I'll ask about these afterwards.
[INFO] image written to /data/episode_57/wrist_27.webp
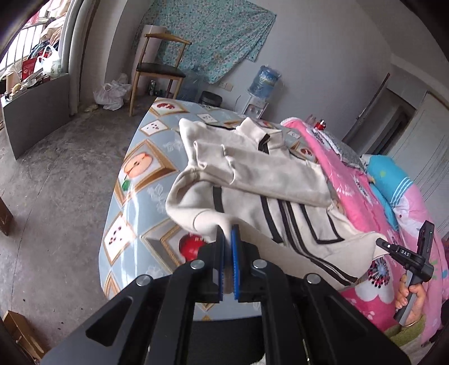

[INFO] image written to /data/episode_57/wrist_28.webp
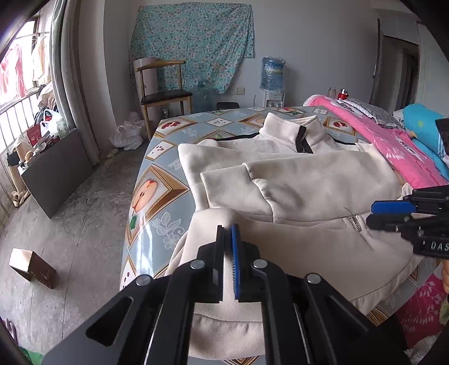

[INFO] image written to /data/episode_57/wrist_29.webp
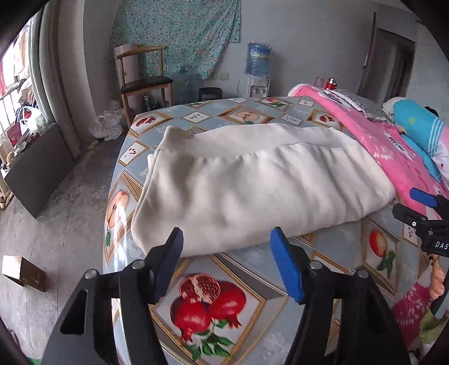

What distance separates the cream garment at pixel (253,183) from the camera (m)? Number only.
0.241
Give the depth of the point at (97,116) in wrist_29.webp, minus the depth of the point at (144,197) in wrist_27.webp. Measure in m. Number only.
0.833
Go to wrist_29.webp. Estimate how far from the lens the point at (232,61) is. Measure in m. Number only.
1.519
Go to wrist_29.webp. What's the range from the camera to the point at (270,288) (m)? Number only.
0.170
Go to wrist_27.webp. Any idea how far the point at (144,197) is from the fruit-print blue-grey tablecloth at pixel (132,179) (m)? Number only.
0.056
